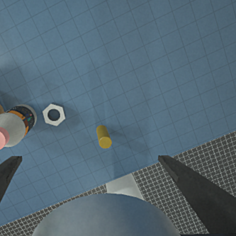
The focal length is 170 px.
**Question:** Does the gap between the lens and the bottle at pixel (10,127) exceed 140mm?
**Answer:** yes

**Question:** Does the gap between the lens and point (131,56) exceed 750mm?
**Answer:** no

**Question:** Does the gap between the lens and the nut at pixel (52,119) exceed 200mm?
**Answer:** yes

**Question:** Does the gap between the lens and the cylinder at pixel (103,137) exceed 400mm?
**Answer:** no

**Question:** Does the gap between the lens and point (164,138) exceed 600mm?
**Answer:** no

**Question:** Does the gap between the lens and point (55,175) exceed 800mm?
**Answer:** no

